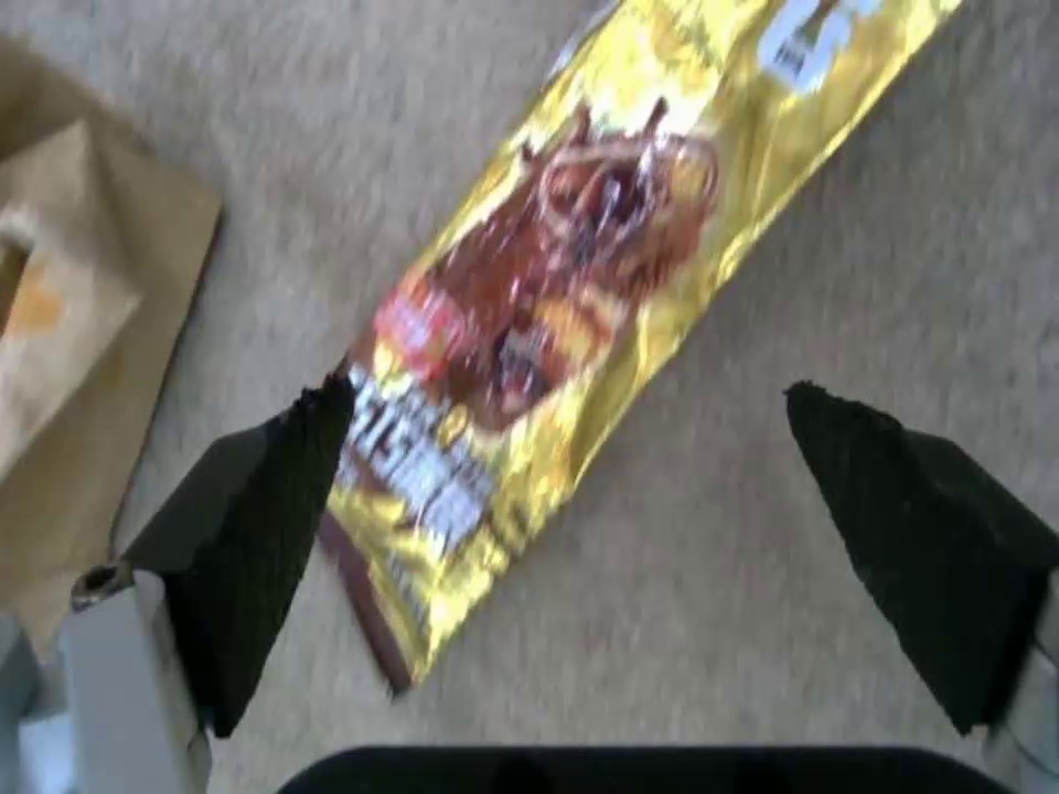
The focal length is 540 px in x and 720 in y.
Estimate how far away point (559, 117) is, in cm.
16.3
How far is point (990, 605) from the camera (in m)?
0.07
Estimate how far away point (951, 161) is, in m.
0.15
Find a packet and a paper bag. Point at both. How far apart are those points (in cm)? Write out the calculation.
Packet: pixel (552, 321), depth ≈ 16.3 cm
Paper bag: pixel (78, 332), depth ≈ 16.2 cm
Offset in the image plane ≈ 14.4 cm
Depth offset = 16.3 - 16.2 = 0.1 cm
Distance = √(offset in the image plane² + depth offset²) = √(14.4² + 0.1²) = 14.4 cm
